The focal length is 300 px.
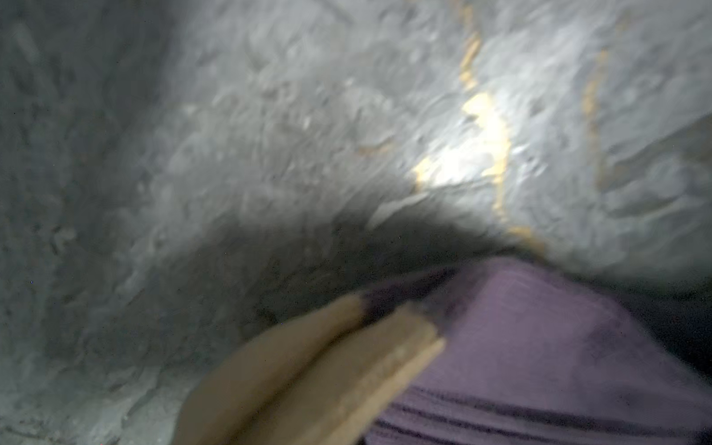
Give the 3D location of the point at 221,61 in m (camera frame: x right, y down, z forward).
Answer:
(-0.023, -0.025, 0.048)

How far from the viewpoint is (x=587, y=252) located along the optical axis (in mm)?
75

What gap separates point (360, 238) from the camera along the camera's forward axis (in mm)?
66

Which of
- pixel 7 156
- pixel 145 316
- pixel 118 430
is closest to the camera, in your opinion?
pixel 7 156

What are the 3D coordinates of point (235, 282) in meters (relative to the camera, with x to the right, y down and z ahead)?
(-0.028, 0.013, 0.068)

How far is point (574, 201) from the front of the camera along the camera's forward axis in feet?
0.224

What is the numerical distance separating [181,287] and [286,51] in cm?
5.4

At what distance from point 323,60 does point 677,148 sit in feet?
0.227

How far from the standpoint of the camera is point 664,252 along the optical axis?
0.076 m

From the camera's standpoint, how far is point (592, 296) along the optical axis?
0.077m

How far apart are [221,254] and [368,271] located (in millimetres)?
33

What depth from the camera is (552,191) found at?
67 mm

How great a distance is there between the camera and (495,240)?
0.070 m

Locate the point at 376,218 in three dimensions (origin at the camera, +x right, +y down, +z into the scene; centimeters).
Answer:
(0.4, -0.1, 6.5)

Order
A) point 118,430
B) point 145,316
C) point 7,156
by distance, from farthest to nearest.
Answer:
point 118,430, point 145,316, point 7,156

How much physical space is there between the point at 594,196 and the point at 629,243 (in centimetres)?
1.7

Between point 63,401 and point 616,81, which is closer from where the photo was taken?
point 616,81

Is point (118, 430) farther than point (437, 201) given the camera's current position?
Yes

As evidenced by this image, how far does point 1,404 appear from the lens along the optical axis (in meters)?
0.082

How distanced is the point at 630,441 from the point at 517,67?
10.9cm

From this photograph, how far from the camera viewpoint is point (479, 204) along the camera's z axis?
66 millimetres

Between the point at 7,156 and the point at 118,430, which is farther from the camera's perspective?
the point at 118,430

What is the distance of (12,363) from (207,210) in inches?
3.07
